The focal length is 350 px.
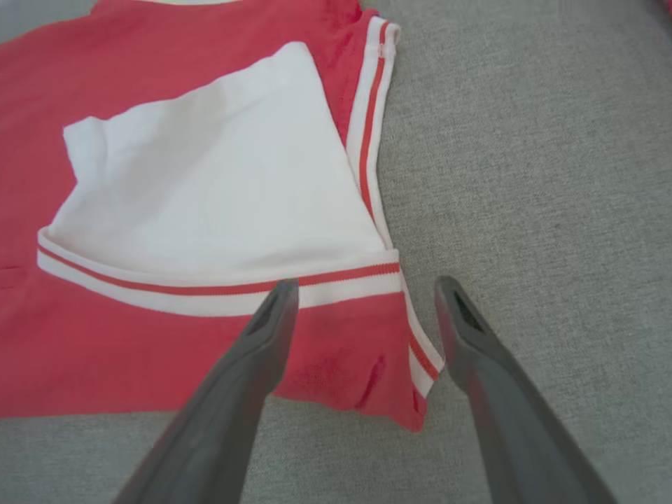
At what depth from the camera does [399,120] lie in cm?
15.9

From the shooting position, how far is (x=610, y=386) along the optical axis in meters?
0.111

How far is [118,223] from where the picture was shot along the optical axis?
168 millimetres

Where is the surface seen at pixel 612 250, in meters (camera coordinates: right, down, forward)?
(0.107, -0.001, 0.121)

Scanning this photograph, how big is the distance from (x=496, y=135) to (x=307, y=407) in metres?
0.140

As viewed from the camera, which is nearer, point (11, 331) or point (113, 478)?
point (113, 478)

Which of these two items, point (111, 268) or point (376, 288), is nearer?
point (376, 288)

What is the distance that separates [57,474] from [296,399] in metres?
0.123

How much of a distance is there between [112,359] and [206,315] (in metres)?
0.051

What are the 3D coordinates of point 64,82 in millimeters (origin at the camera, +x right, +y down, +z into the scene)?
(-155, -97, 216)

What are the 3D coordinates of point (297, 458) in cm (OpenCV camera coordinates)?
(-1.5, 8.2, 13.4)

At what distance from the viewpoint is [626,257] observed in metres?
0.119

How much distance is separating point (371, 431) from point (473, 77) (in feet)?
0.528

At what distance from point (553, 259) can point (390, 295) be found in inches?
2.60

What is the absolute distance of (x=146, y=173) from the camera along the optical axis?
6.62 inches

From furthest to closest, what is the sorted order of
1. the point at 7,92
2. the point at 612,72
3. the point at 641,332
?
the point at 7,92 → the point at 612,72 → the point at 641,332

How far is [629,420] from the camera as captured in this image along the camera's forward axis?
10.7 cm

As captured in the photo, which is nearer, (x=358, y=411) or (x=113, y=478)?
(x=358, y=411)

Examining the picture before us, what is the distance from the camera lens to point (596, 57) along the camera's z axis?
0.146 metres

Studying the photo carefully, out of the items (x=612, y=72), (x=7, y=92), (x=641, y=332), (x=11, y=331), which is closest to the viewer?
(x=641, y=332)

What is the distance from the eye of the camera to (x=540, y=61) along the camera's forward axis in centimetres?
15.2

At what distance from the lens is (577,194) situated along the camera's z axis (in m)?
0.130

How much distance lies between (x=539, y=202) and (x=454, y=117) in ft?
0.174
